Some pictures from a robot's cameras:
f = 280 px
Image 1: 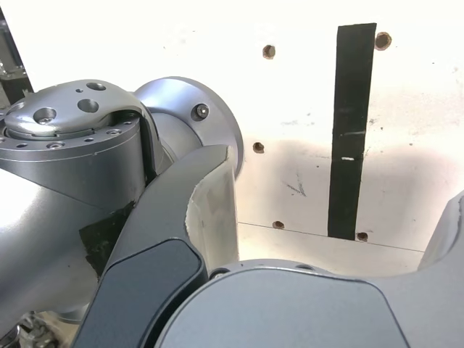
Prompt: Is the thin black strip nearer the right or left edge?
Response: Right

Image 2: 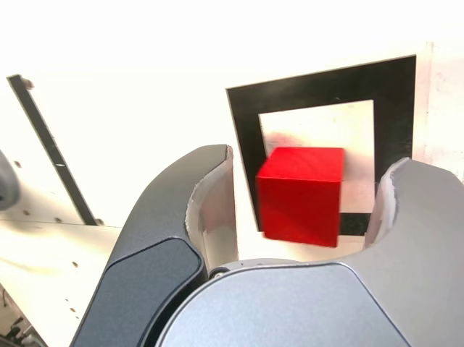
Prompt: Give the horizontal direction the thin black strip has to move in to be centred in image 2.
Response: Right

